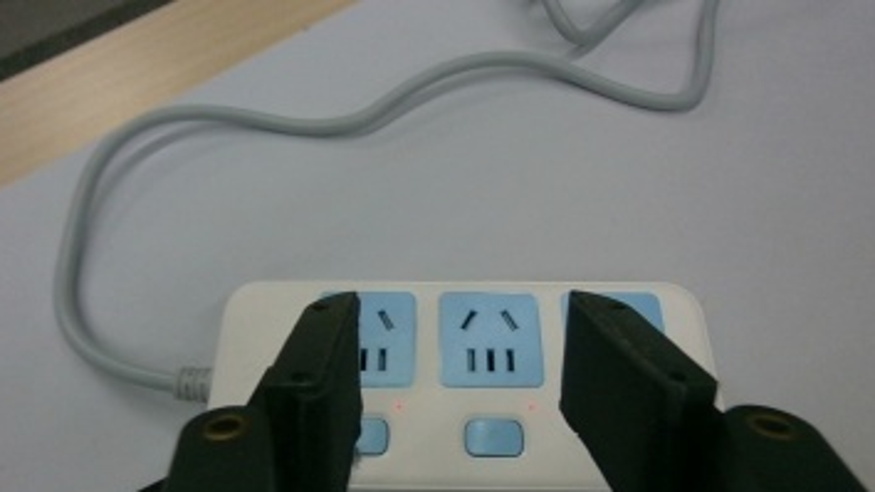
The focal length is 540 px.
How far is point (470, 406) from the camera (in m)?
0.17
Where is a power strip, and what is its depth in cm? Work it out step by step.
Pixel: (465, 431)
Endpoints: (462, 283), (462, 490)
Apparent size = 490 - 283 = 207 px
Real size ≈ 6.9 cm
Distance from the camera = focal length · real size / apparent size = 540 · 6.9 / 207 = 18.0 cm
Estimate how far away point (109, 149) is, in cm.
24.3
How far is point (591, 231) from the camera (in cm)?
23.2
